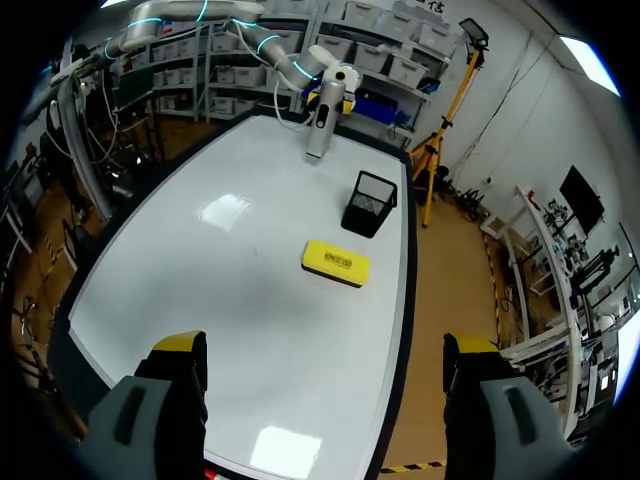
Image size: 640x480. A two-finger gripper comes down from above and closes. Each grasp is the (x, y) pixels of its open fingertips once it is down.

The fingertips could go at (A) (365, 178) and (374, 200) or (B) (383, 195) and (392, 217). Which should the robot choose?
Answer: A

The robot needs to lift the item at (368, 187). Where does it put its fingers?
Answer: [[346, 201], [392, 217]]

